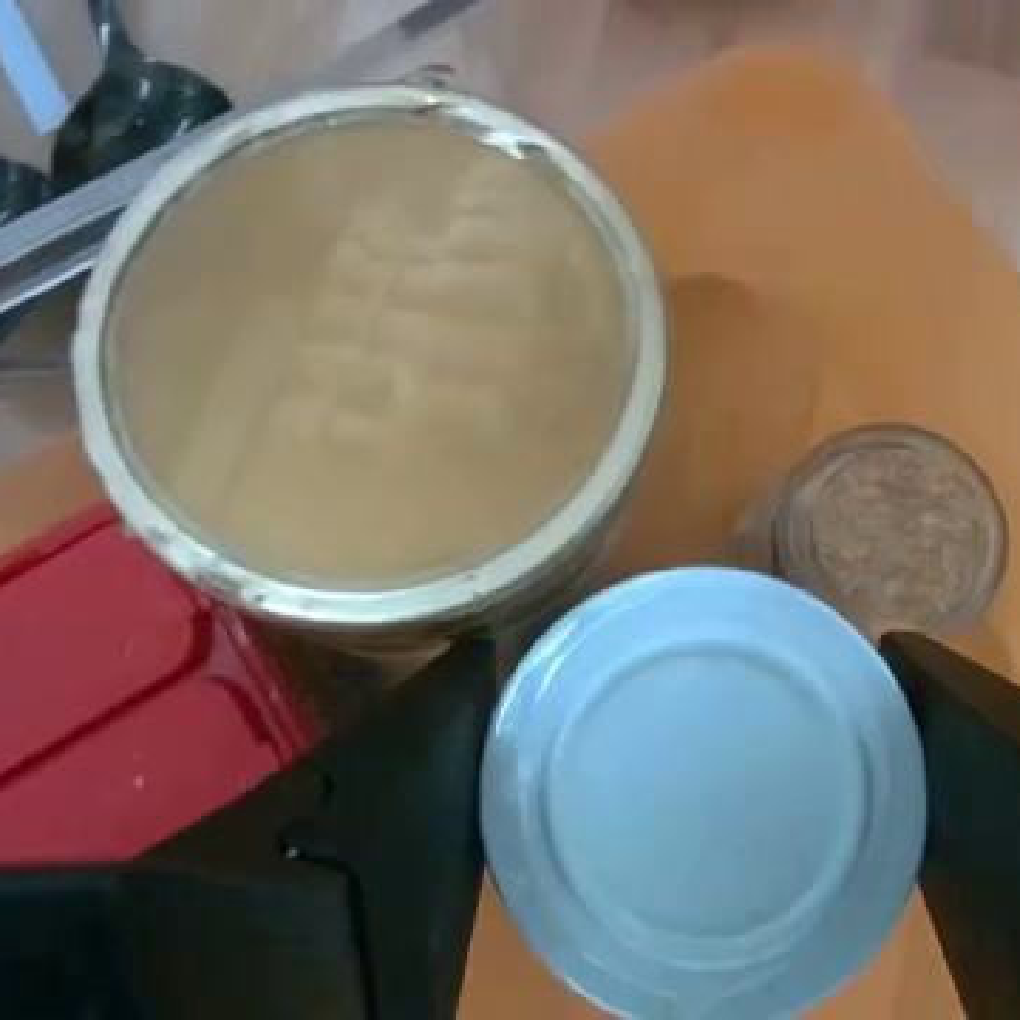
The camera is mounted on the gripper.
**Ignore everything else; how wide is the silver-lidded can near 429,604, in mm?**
About 57 mm, judging by the image.

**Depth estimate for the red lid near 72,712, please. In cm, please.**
Close to 11.0 cm.

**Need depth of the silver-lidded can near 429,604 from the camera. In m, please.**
It's roughly 0.089 m from the lens.

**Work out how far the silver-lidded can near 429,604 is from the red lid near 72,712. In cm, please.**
They're about 5.4 cm apart.

